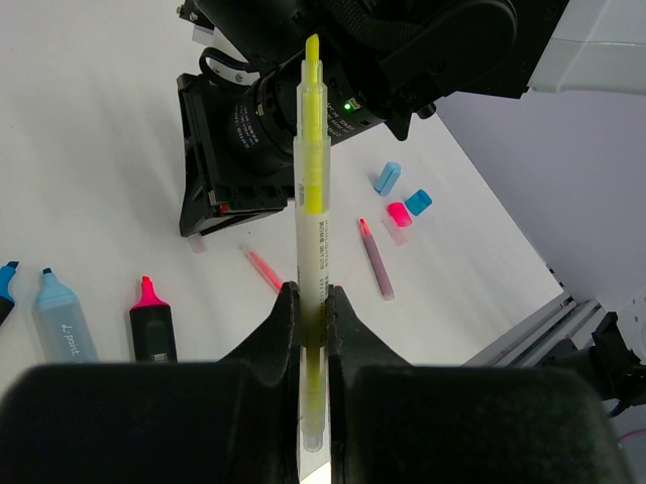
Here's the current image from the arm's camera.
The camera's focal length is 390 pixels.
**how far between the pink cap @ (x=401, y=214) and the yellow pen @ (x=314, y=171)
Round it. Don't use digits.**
Forty-two centimetres

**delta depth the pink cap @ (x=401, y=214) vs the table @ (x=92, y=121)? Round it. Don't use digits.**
Sixteen centimetres

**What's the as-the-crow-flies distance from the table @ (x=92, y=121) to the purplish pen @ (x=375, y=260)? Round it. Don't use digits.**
Thirty-one centimetres

